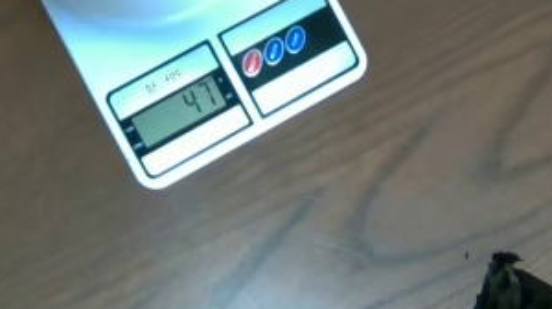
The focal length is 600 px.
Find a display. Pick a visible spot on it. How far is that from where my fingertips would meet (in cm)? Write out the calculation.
Where the fingertips would meet: at (195, 302), depth ~ 9.5 cm
Display: at (170, 116), depth ~ 34.0 cm
Ahead = object depth - fingertip depth = 34.0 - 9.5 = 24.5 cm
Right of the fingertips ~ -1.7 cm
Down from the fingertips ~ -1.9 cm
Total distance = sqrt(ahead**2 + right**2 + down**2) = sqrt(24.5**2 + (-1.7)**2 + (-1.9)**2) = 24.6 cm
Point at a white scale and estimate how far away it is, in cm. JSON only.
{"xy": [207, 72], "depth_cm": 34.3}
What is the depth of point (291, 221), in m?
0.350
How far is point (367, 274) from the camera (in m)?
0.346
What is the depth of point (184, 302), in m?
0.341
